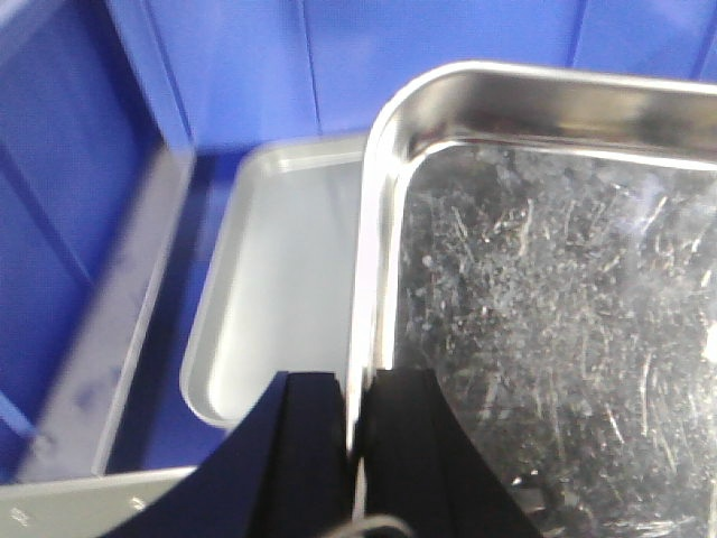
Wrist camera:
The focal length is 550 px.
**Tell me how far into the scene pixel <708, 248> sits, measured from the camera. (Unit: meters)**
~0.19 m

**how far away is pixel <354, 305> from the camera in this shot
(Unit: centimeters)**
~15 cm

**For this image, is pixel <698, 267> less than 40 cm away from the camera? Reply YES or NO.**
YES

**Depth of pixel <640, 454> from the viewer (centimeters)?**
~16 cm

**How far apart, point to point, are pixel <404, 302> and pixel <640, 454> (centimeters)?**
~8 cm

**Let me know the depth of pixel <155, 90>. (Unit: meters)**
~0.40 m

